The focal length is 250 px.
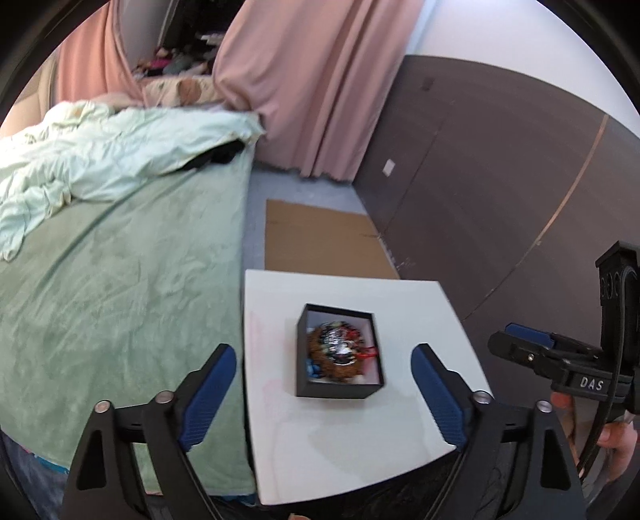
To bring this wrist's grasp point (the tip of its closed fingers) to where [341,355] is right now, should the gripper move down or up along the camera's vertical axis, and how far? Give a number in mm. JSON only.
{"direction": "down", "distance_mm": 74}

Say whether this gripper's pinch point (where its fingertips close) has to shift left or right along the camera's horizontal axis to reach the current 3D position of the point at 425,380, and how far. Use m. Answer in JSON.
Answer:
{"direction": "right", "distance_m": 0.045}

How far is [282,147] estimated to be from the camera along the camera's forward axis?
1.515 meters

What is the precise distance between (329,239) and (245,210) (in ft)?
2.560

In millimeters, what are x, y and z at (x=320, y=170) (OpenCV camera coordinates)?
(-10, -786, 1691)

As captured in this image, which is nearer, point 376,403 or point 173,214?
point 376,403

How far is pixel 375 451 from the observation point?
266mm

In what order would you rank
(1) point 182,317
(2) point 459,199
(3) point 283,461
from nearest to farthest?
(3) point 283,461, (1) point 182,317, (2) point 459,199

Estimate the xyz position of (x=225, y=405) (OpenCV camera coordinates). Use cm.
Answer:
(-12.1, 16.0, 26.2)

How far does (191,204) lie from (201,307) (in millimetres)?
297

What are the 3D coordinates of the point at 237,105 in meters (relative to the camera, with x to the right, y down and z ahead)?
(-0.522, -1.065, 1.180)

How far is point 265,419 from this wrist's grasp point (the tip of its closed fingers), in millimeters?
205

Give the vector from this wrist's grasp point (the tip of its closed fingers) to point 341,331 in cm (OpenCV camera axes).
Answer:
(3.0, 4.6, 23.1)

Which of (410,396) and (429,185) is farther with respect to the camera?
(429,185)

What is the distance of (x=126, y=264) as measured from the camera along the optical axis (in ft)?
1.102

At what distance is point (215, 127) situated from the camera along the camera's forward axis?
648 millimetres

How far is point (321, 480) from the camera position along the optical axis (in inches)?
8.77

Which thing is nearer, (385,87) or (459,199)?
(459,199)

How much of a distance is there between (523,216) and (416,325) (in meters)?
0.592

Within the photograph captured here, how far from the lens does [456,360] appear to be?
41.2cm

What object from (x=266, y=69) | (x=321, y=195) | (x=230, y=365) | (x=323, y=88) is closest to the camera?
(x=230, y=365)

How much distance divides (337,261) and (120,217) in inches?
38.16

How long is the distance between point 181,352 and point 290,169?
176.8 centimetres

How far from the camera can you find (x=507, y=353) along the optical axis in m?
0.138

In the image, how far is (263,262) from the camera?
106.5 centimetres

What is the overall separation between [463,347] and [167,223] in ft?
2.207

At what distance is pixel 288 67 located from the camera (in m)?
1.087
